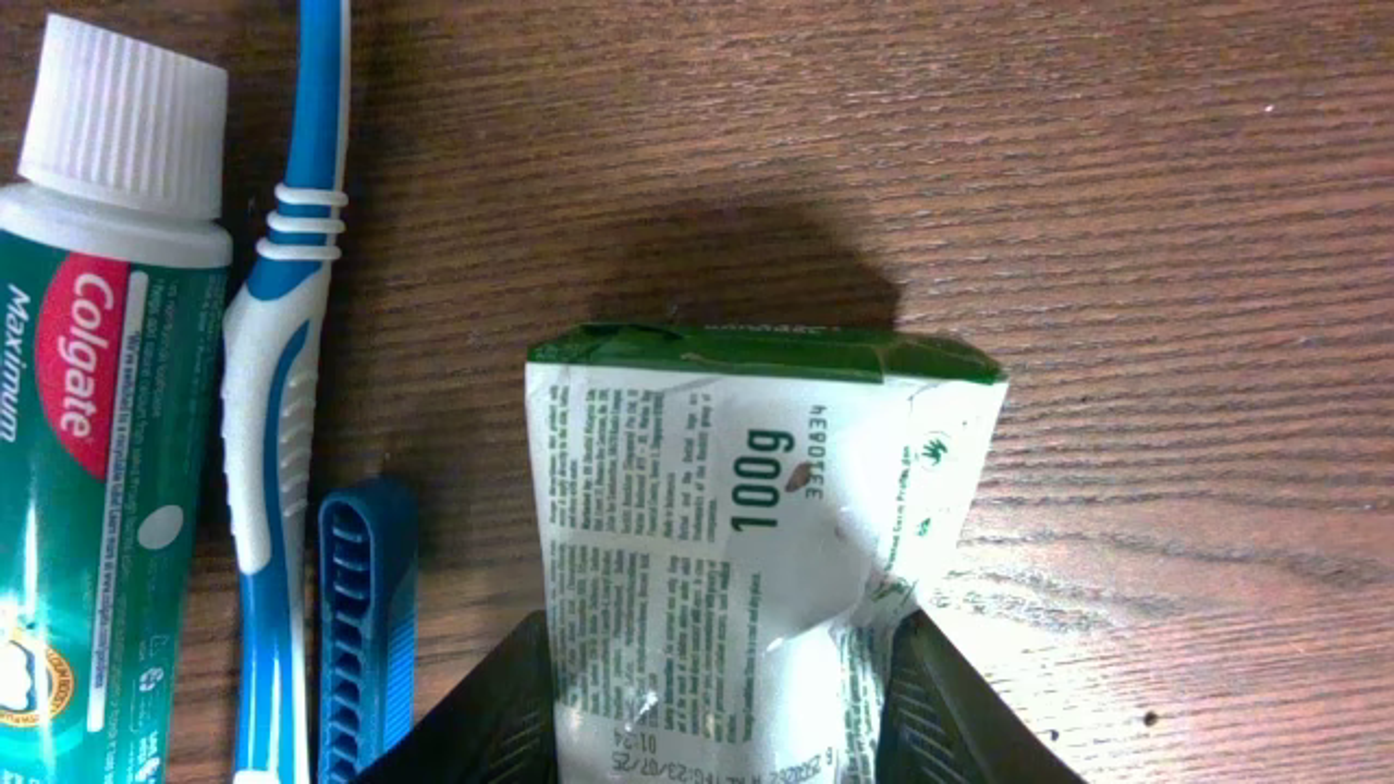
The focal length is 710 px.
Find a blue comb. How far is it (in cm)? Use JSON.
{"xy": [371, 510], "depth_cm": 9.3}
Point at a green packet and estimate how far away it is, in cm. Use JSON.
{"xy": [763, 454], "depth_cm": 7.1}
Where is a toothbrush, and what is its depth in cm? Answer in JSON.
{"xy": [273, 323], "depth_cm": 8.8}
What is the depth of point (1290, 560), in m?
0.121
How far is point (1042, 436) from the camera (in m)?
0.112
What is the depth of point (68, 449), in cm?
7.9
